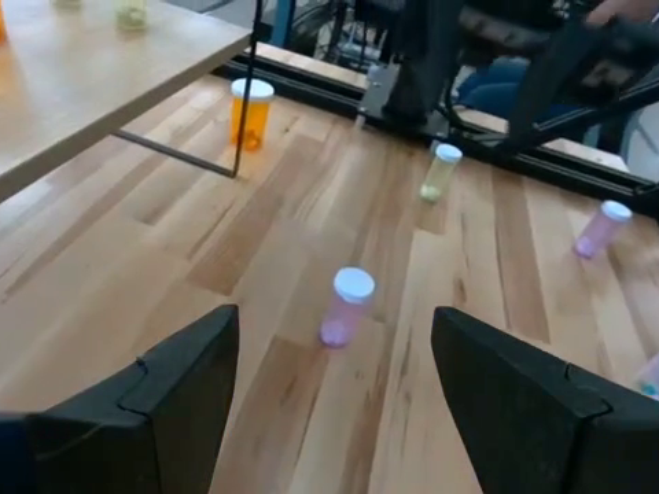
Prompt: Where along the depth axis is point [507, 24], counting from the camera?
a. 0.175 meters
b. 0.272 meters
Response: b. 0.272 meters

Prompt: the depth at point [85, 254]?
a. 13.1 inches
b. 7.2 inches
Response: a. 13.1 inches

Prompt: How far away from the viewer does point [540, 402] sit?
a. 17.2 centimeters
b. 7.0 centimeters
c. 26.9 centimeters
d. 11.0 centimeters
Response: b. 7.0 centimeters

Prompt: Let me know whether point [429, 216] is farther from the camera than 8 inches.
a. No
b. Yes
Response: b. Yes

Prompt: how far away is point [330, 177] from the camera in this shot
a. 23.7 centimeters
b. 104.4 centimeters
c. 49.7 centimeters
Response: c. 49.7 centimeters

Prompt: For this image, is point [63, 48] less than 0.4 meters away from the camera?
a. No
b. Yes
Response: b. Yes

